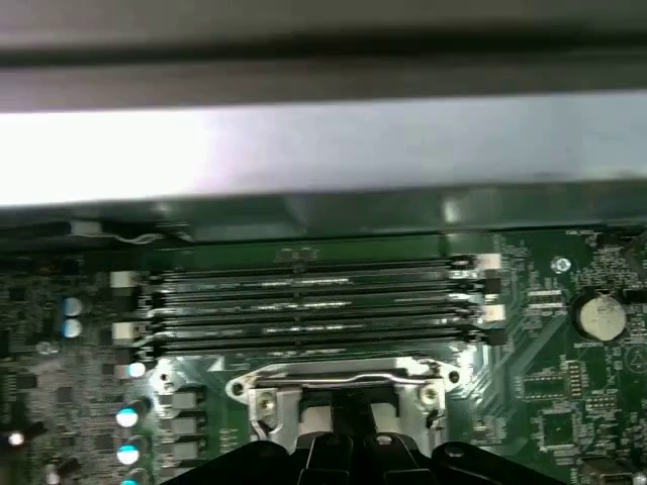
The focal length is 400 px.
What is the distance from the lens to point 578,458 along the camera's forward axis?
175 mm

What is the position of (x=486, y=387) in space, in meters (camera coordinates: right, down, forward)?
(0.072, 0.062, 0.175)

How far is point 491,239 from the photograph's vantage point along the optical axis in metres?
0.179

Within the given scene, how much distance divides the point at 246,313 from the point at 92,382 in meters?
0.073

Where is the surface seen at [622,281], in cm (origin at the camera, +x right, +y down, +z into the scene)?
(13.6, 1.5, 18.0)

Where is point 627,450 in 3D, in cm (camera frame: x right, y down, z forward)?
(13.4, 9.0, 17.5)

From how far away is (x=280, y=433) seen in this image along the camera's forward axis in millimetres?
165

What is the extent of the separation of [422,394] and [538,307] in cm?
6.6

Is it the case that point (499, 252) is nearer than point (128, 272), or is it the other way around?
point (128, 272)

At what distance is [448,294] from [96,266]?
154 millimetres

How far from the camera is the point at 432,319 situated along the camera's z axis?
17.4 cm

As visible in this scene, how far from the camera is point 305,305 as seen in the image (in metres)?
0.174

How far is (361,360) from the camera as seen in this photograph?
0.172 meters

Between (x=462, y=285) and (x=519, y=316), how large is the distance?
3.2cm

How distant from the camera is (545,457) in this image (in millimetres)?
174

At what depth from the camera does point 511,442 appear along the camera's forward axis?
6.85 inches

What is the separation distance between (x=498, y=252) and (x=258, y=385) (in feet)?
0.397

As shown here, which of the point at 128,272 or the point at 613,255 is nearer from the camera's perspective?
the point at 128,272

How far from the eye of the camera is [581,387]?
176mm

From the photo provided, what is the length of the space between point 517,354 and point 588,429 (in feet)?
0.151
